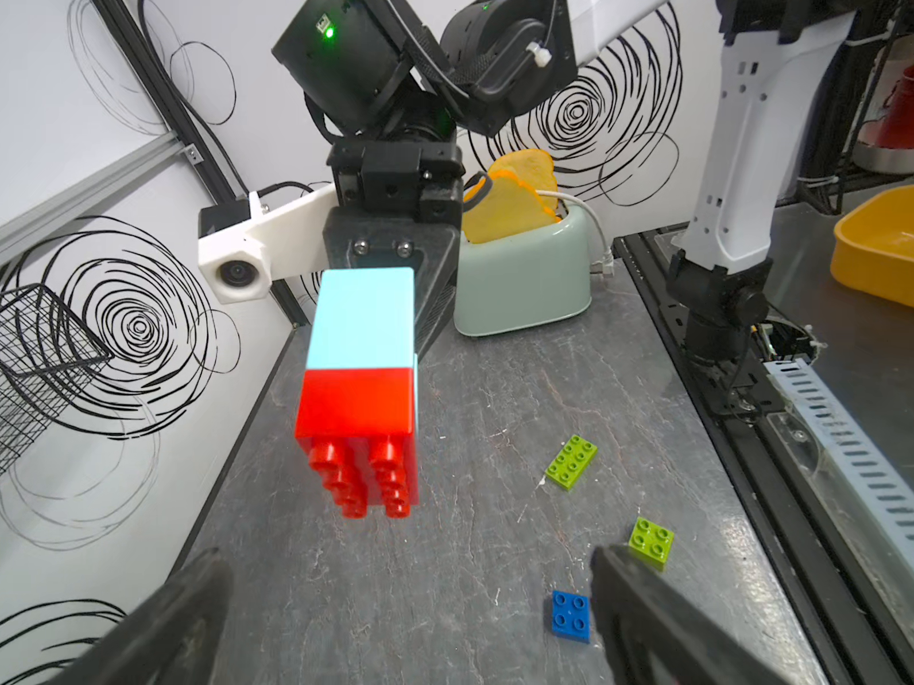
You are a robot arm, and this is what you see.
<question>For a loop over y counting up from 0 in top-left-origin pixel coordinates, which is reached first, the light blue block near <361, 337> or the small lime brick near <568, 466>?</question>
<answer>the light blue block</answer>
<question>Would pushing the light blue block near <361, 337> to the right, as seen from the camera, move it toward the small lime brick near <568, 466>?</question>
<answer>yes</answer>
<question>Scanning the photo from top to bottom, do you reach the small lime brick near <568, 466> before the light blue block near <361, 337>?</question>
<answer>no</answer>
